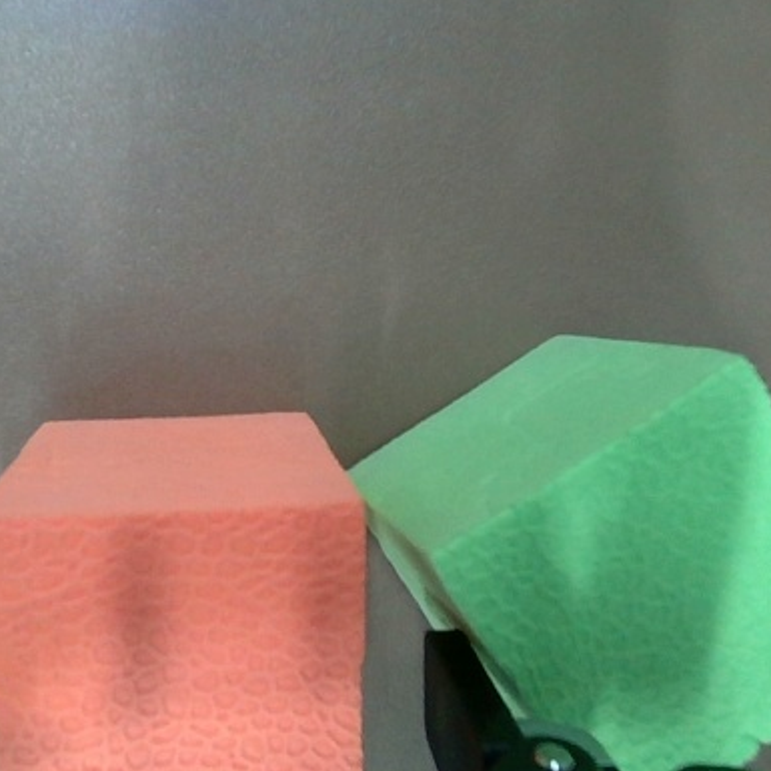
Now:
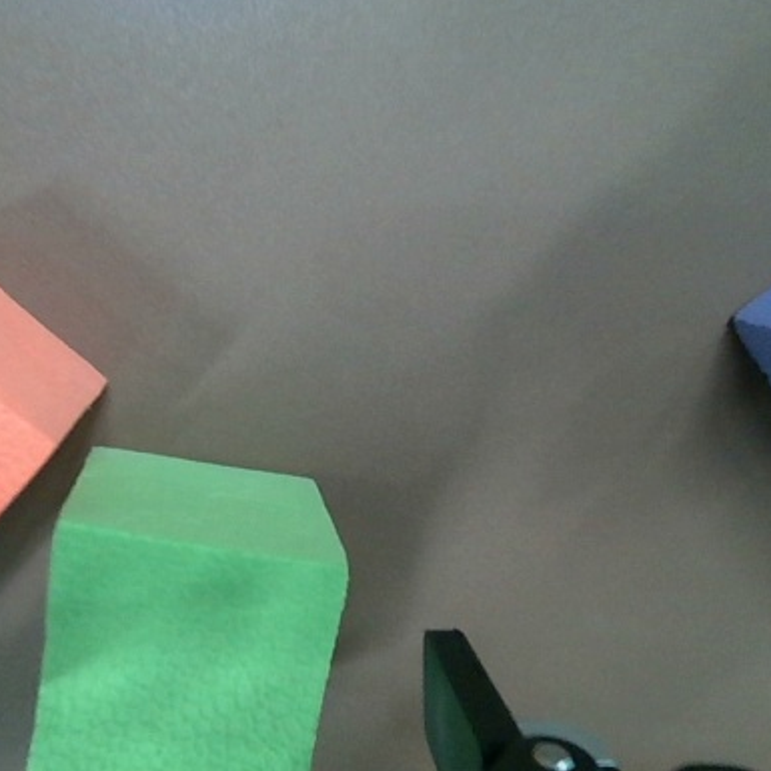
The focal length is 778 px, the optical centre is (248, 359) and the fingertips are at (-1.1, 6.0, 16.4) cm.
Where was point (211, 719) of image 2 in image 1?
[752, 625]
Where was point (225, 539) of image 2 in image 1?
[593, 436]
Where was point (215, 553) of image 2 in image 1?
[608, 454]
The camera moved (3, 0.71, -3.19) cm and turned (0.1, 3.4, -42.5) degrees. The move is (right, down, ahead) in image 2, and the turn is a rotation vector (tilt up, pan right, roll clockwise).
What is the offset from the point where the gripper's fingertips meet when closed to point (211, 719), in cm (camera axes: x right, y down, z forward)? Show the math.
Match in image 1: (752, 625)
Lens distortion: small
Corrected for the turn = (752, 625) rotated by (-0.1, -3.4, 42.5) degrees = (393, 868)
Shift in x = 393 − 211 = 182 px
Pixels from centre = 393 − 248 = 145 px
Depth = (focal length × move right − pixels from centre × move ahead) / shift = (778 × 3 − 145 × (-3.19)) / 182 = (2334 − (-462.55)) / 182 = 2796.55 / 182 = 15.4 cm
Right of the camera = (x − centre x) × depth / focal length = (211 − 248) × 15.4 / 778 = -0.7 cm
Down from the camera = (y − centre y) × depth / focal length = (719 − 359) × 15.4 / 778 = 7.1 cm
From the fingertips = (right, down, depth) − fingertips = (-0.7, 7.1, 15.4) − (-1.1, 6.0, 16.4) = (0.4, 1.1, -1.0) cm
Between the fingers? maybe
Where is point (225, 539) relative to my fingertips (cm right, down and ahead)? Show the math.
Match in image 1: (593, 436)
Lens distortion: small
Corrected for the turn = (593, 436) rotated by (-0.1, -3.4, 42.5) degrees = (404, 628)
Shift in x = 404 − 225 = 179 px
Pixels from centre = 404 − 248 = 156 px
Depth = (focal length × move right − pixels from centre × move ahead) / shift = (778 × 3 − 156 × (-3.19)) / 179 = (2334 − (-497.64)) / 179 = 2831.64 / 179 = 15.8 cm
Right of the camera = (x − centre x) × depth / focal length = (225 − 248) × 15.8 / 778 = -0.5 cm
Down from the camera = (y − centre y) × depth / focal length = (539 − 359) × 15.8 / 778 = 3.7 cm
From the fingertips = (right, down, depth) − fingertips = (-0.5, 3.7, 15.8) − (-1.1, 6.0, 16.4) = (0.6, -2.3, -0.6) cm
Between the fingers? no
